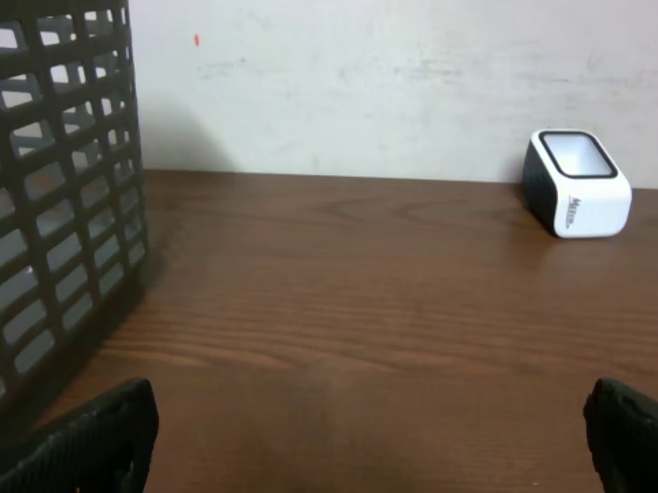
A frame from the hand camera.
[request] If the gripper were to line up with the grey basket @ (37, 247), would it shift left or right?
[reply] Left for the grey basket @ (37, 247).
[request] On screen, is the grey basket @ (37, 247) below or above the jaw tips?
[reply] The grey basket @ (37, 247) appears above the jaw tips in the frame.
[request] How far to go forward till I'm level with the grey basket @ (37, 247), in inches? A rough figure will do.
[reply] 6 in or so.
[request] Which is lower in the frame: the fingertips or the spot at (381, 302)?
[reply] In the frame, the fingertips appear lower than the spot at (381, 302).
